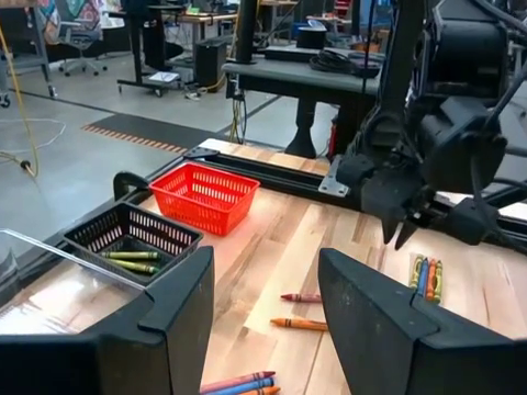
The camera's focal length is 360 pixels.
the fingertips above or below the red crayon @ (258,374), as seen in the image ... above
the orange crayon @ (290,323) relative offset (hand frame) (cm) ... 5.2 to the right / 21.9 down / 24.3 forward
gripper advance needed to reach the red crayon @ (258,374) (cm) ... 17.7
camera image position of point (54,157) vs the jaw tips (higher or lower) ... higher
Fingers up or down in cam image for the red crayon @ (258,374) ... down
